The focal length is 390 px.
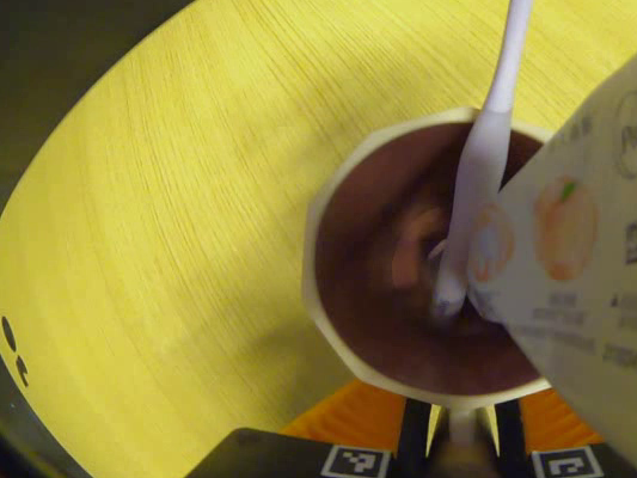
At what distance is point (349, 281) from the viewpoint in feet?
0.38

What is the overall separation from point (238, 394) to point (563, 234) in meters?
0.22

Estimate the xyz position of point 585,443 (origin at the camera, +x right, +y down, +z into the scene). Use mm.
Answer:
(48, 53, 56)

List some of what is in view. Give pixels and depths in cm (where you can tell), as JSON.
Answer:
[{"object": "toothbrush", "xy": [507, 67]}, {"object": "cup", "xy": [421, 258], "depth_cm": 15.3}]

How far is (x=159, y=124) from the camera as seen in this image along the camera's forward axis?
0.884 ft

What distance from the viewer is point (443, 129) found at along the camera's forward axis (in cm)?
9.3

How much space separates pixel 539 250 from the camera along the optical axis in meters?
0.06

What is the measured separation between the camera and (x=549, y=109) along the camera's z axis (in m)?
0.17

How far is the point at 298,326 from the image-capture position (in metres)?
0.21

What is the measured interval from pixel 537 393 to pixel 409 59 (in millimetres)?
211

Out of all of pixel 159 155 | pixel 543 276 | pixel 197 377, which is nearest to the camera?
pixel 543 276

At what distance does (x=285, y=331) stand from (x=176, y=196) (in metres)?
0.12

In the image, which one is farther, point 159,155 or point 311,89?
point 159,155

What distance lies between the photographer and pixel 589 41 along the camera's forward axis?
0.16 m

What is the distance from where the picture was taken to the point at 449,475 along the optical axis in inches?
2.77

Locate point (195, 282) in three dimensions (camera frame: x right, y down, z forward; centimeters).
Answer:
(-8.0, 3.2, 23.5)

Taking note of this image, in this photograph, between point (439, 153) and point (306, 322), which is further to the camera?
point (306, 322)

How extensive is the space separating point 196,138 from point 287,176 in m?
0.08
